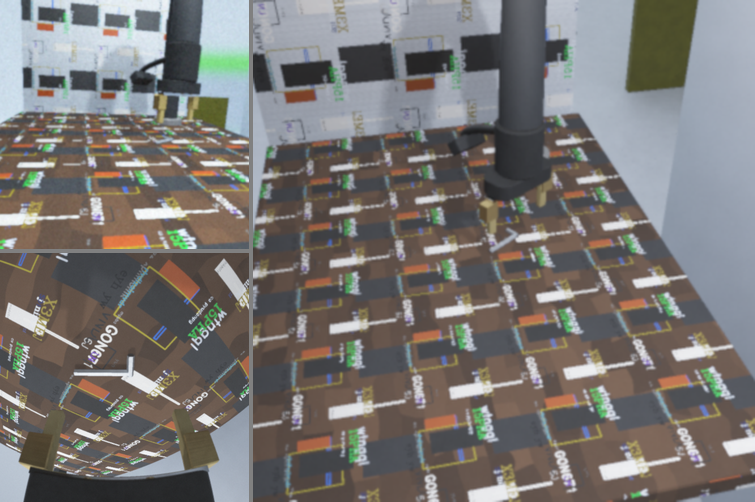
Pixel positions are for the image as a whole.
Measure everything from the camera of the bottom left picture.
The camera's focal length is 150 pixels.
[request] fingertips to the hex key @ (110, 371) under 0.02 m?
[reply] Nope.
